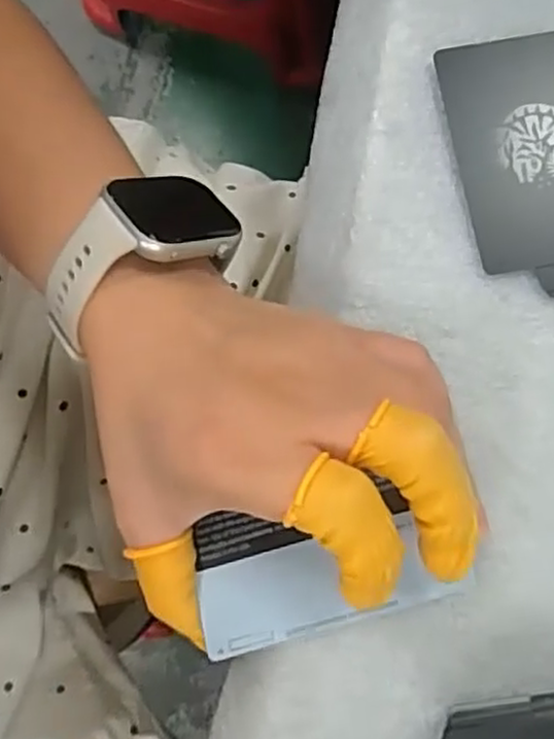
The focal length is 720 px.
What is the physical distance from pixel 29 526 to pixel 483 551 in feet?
0.854

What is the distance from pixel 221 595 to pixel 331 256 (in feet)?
0.382

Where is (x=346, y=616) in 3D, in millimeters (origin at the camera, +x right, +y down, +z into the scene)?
(24, 72, 242)

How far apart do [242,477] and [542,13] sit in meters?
0.196

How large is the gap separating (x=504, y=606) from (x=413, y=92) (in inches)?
6.94

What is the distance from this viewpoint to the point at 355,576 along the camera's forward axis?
0.197 metres

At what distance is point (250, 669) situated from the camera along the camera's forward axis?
247mm

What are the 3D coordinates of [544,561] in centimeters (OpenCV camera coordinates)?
(8.7, 5.8, 24.0)

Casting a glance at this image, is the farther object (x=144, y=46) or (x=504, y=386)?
(x=144, y=46)

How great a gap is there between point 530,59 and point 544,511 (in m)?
0.158

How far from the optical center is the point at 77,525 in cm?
47.6

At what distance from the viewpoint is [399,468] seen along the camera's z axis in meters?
0.197

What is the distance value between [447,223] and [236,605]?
142 mm

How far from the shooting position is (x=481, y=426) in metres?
0.242

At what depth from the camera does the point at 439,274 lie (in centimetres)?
24.5

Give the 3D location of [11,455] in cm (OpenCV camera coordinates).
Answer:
(-12.8, 3.6, 38.9)

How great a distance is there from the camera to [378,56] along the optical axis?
0.255 meters

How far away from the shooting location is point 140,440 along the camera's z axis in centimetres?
22.7

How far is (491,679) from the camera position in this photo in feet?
0.780
